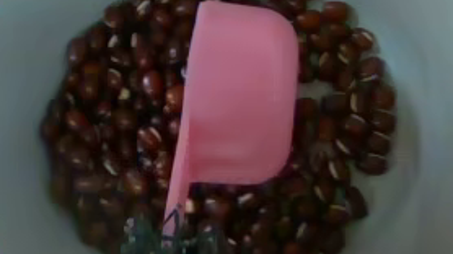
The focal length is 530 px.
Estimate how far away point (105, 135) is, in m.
0.15
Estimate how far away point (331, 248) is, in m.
0.14
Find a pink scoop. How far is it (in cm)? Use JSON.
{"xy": [241, 70], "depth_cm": 12.2}
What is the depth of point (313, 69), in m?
0.15
